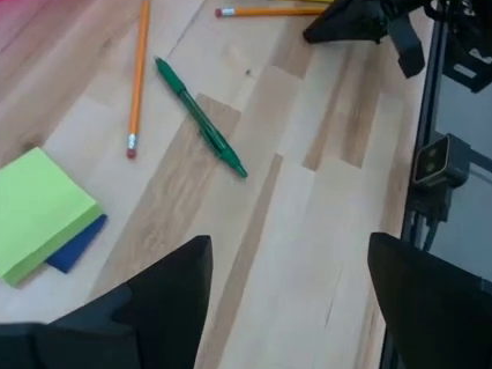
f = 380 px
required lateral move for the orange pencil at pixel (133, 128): left
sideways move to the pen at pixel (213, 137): left 49 mm
